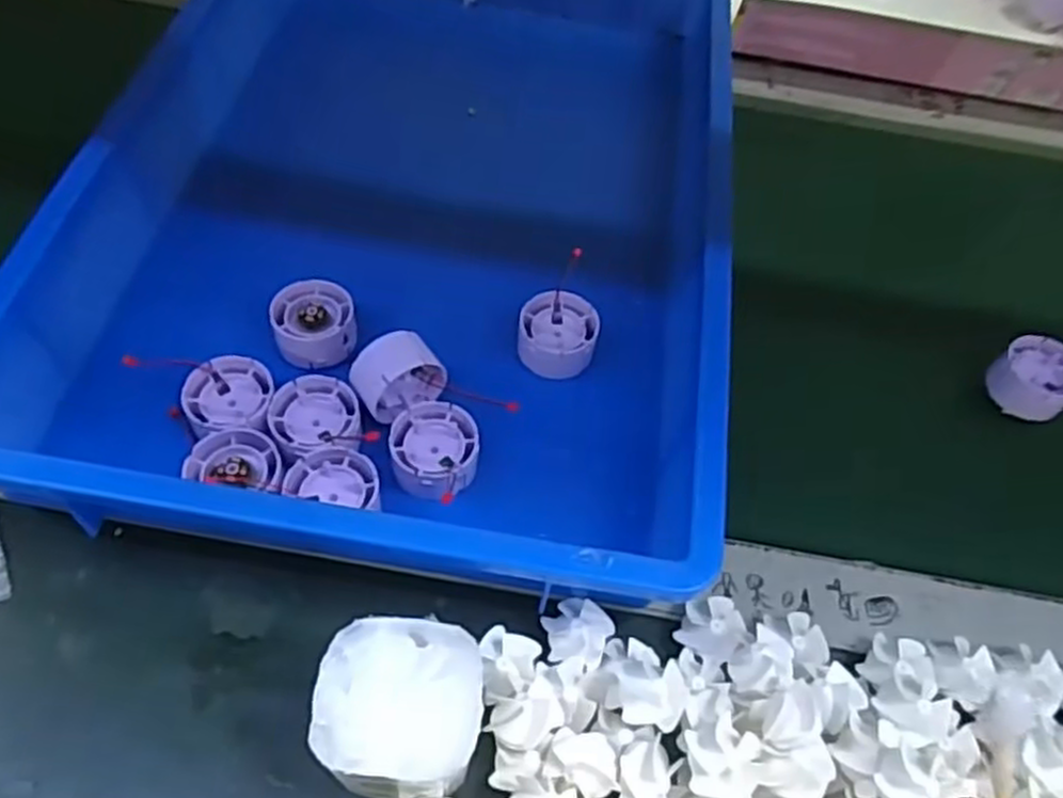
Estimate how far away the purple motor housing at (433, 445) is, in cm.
43.1
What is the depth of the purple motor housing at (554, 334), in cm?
48.6
